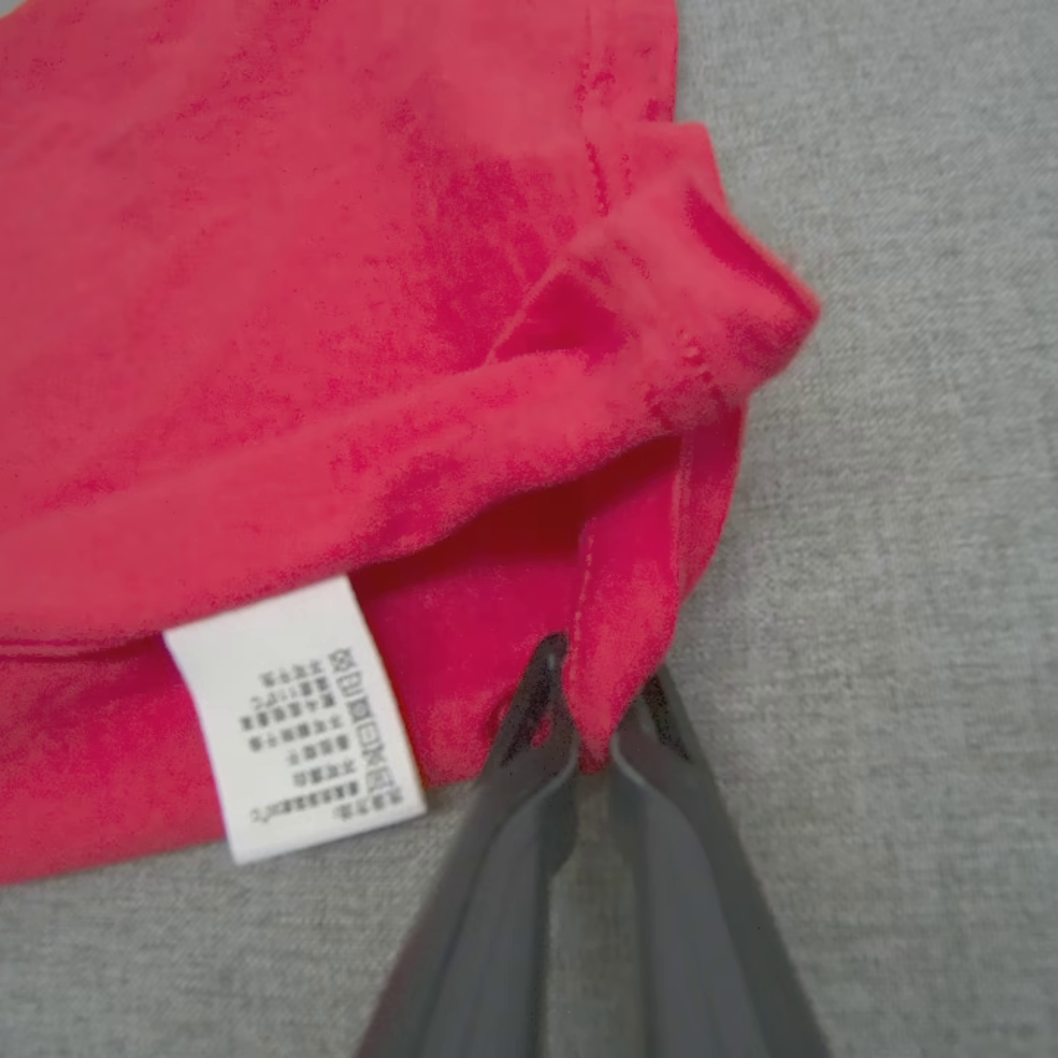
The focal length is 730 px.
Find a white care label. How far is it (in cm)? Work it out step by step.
Pixel: (299, 714)
Edges: (259, 603), (334, 841)
Span in the image = √((334 − 259)² + (841 − 603)²) = 250 px
Physical span ≈ 2.9 cm
Distance = focal length × physical span / span in the image = 730 × 2.9 / 250 = 8.5 cm
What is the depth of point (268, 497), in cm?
9.4
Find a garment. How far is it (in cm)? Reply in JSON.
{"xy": [156, 366], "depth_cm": 12.9}
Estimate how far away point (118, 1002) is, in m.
0.091
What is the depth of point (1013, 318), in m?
0.104
